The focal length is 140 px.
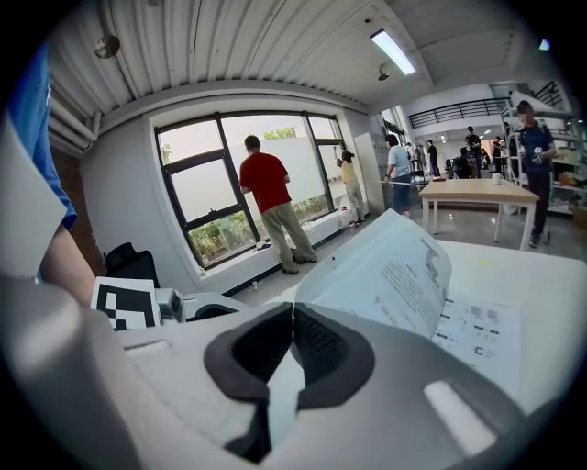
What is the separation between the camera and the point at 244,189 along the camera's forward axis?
1.48m

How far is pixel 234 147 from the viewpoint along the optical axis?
1796 mm

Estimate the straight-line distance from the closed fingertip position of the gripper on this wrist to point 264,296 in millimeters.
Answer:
1712

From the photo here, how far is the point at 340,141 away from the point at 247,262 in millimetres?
3260

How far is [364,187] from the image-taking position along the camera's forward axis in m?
2.98

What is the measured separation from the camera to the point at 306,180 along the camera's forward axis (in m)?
2.54

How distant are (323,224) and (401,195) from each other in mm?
1517

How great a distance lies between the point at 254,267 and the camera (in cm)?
190.0

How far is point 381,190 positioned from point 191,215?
3525 mm

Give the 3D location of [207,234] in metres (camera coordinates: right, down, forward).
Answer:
(-1.250, -0.019, 1.815)

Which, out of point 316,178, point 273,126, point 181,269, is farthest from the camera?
point 316,178

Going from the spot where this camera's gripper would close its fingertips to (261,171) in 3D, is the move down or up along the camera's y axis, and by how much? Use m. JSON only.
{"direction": "up", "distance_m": 0.755}

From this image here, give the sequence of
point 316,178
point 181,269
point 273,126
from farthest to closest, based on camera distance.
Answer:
point 316,178
point 273,126
point 181,269

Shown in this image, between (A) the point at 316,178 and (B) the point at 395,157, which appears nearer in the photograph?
(B) the point at 395,157

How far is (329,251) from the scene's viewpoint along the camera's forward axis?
2.25 metres

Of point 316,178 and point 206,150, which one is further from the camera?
point 316,178

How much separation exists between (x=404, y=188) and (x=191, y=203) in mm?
3363

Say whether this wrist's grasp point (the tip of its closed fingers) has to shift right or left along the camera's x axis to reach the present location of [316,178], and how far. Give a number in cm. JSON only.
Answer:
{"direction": "right", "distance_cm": 45.5}

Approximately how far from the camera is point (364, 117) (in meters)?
2.82

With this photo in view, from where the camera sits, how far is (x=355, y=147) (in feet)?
8.83

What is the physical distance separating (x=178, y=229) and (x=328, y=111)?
3.57 meters

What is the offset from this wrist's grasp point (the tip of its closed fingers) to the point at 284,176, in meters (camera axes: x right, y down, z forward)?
(-0.107, -0.748, 1.452)

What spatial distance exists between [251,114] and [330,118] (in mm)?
1867

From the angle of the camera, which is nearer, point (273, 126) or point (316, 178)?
point (273, 126)

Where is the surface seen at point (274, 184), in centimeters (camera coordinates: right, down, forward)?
(-22.1, -57.7, 148.7)

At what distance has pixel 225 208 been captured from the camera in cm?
187.3

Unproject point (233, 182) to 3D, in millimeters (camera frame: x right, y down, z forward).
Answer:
(-889, -781, 1856)
